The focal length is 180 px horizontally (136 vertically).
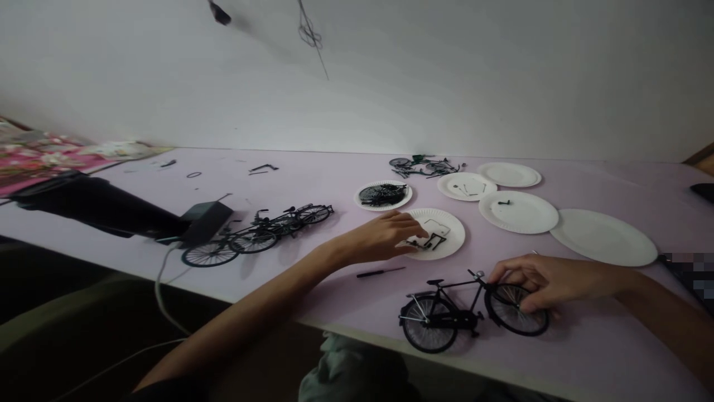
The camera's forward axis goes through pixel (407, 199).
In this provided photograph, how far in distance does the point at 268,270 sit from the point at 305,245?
77 mm

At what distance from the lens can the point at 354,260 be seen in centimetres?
24.3

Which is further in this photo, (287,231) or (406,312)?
(287,231)

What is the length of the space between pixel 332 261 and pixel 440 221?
22.9cm

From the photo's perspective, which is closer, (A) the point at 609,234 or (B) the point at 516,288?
(B) the point at 516,288

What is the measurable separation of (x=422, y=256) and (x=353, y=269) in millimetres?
122

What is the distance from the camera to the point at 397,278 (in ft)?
0.93

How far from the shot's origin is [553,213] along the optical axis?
380mm

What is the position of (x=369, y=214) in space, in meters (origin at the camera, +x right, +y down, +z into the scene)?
(-0.090, 0.047, 0.419)

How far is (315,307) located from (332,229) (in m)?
0.18

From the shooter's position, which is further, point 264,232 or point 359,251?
point 264,232

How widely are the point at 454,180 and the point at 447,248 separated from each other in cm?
26.9

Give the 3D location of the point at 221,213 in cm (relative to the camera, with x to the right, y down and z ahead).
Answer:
(-47.8, 4.9, 45.2)

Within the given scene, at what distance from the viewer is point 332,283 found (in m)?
0.28

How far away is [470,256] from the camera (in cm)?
30.8

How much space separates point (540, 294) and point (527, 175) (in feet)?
1.34

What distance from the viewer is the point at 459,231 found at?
35.1 cm

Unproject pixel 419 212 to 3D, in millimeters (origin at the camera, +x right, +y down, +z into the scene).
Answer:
(27, 39, 402)

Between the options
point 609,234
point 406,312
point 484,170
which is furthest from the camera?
point 484,170

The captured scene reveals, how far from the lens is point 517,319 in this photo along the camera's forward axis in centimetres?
21.6

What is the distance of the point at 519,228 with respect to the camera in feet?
1.16

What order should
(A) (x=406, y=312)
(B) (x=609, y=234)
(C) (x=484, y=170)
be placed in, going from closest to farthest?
(A) (x=406, y=312)
(B) (x=609, y=234)
(C) (x=484, y=170)

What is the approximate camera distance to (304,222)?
0.39 m
